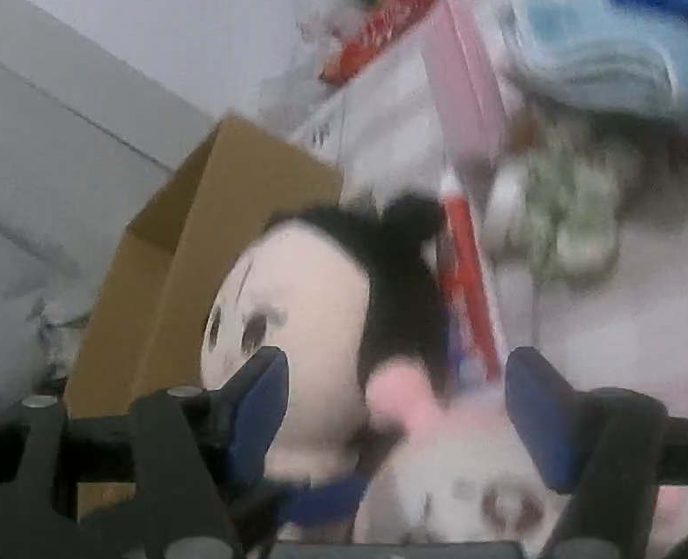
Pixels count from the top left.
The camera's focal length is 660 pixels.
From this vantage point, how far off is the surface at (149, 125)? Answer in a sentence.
Judging by eye, the surface at (149, 125) is 5.6 ft from the camera.
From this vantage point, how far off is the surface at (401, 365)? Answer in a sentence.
Judging by eye, the surface at (401, 365) is 0.9 ft from the camera.
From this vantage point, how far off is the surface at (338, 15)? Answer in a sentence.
Judging by eye, the surface at (338, 15) is 5.6 ft from the camera.
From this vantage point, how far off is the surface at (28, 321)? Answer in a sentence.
Judging by eye, the surface at (28, 321) is 5.5 ft from the camera.
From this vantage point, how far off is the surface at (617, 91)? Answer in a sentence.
Judging by eye, the surface at (617, 91) is 0.7 ft from the camera.
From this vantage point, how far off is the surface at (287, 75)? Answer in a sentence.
Judging by eye, the surface at (287, 75) is 5.5 ft from the camera.
